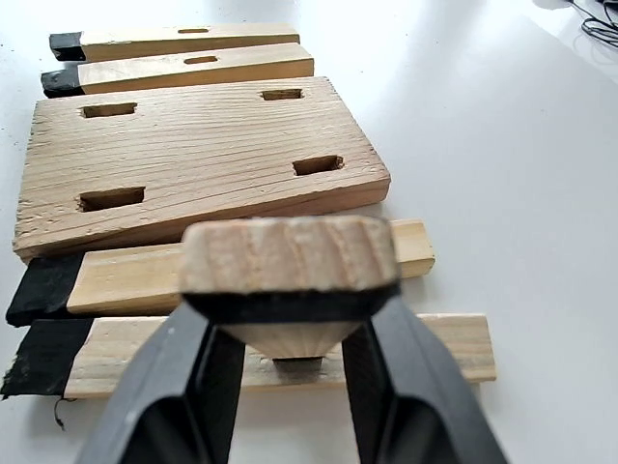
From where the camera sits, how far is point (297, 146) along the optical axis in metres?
0.172

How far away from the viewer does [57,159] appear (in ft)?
0.509

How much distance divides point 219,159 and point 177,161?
22 millimetres

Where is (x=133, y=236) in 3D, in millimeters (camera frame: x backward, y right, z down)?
(-137, -79, -6)

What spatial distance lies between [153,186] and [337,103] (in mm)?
132

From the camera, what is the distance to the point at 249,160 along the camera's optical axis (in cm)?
16.2

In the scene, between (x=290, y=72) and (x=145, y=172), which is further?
(x=290, y=72)

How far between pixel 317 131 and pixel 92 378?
165 millimetres

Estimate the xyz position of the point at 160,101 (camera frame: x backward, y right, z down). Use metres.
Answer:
(-0.192, -0.093, -0.096)

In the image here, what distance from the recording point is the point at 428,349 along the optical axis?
0.211 ft

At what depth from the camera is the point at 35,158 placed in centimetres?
15.5

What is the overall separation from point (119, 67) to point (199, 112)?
0.094 m

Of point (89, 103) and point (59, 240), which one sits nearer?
point (59, 240)

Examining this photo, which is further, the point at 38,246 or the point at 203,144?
the point at 203,144

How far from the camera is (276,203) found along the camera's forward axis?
14.9 centimetres

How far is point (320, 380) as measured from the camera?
105 millimetres

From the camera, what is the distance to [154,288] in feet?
0.408

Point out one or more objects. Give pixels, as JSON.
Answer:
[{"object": "crossbar", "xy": [291, 253]}]
